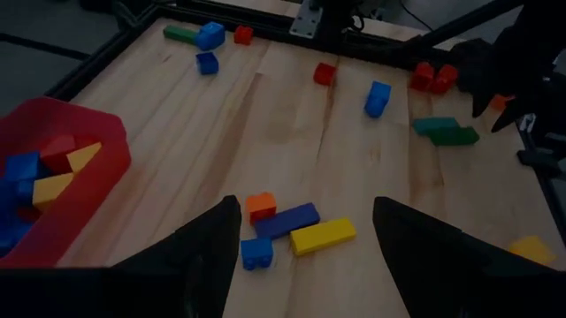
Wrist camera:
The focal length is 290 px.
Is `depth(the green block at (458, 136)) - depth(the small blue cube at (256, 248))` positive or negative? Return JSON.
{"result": "positive"}
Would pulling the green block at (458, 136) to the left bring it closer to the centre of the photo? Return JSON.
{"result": "yes"}
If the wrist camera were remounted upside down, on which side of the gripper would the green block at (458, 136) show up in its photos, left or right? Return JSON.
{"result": "left"}
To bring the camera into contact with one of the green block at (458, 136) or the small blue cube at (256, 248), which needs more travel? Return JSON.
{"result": "the green block"}
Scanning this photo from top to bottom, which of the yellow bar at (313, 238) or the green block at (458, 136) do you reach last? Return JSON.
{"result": "the yellow bar"}
